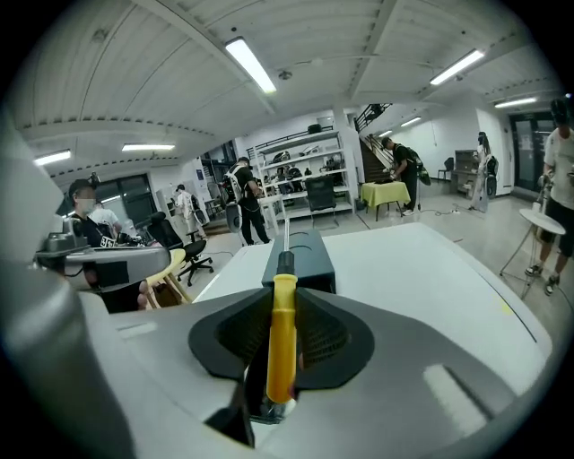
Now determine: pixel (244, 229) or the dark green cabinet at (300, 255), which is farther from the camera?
pixel (244, 229)

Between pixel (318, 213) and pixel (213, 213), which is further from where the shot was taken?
pixel (213, 213)

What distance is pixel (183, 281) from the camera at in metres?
1.78

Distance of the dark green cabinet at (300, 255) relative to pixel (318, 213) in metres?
3.20

